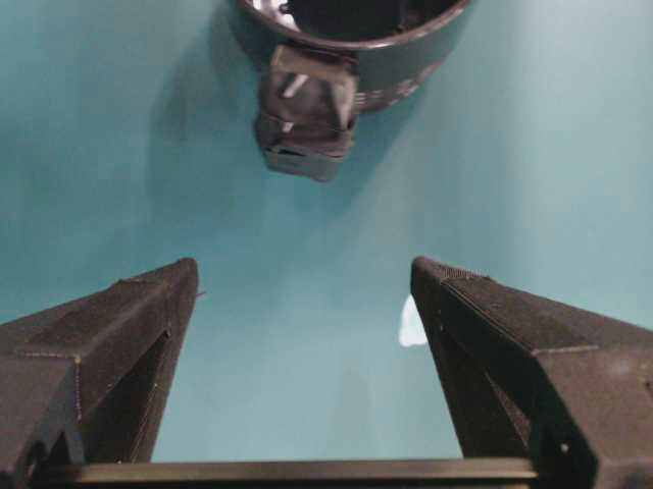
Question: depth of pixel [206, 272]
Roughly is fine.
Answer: 0.20 meters

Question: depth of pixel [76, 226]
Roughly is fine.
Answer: 0.20 meters

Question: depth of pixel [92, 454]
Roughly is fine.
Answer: 0.12 meters

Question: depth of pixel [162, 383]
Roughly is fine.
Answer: 0.14 meters

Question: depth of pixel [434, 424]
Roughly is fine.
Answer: 0.20 meters

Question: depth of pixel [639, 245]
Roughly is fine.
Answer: 0.20 meters

